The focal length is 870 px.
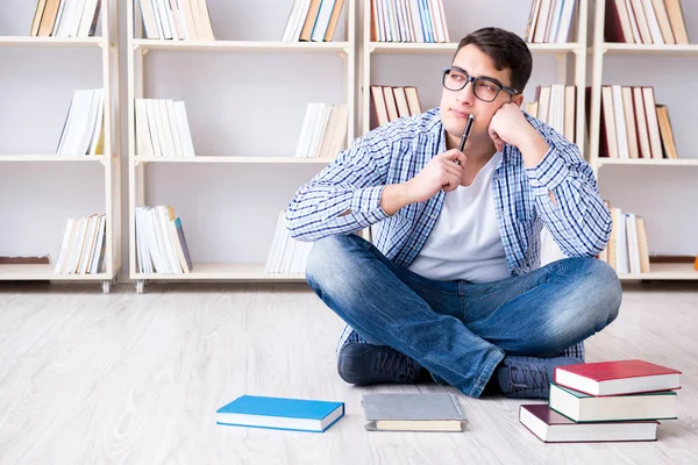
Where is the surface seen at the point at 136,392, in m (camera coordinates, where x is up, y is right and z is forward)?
(-0.34, -0.45, 1.85)

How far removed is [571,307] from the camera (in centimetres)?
179

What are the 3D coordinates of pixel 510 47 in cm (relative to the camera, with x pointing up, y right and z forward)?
(39, 34, 186)

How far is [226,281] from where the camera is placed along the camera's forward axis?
3598mm

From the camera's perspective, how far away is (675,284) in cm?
363

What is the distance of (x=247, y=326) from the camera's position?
8.71 feet

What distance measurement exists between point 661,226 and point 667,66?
2.18 feet

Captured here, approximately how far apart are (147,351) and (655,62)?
248 centimetres

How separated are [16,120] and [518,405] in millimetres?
2511

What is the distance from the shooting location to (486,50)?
6.09ft

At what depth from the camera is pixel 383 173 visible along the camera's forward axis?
1.95 metres

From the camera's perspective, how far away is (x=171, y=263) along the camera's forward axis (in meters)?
3.29

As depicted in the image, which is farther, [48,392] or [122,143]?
[122,143]

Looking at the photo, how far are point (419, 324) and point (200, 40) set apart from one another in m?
1.86

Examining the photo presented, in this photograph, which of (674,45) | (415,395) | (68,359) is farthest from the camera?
(674,45)

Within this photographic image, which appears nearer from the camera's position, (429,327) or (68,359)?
(429,327)

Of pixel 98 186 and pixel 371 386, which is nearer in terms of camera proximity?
pixel 371 386

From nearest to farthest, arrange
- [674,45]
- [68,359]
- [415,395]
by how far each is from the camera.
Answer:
[415,395], [68,359], [674,45]

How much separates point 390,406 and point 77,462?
0.56 m

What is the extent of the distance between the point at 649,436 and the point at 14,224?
9.06ft

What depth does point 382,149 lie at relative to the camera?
6.36 feet

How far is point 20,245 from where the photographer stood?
3533mm

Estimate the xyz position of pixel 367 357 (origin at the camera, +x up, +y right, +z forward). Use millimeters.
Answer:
(-269, 39, 1885)
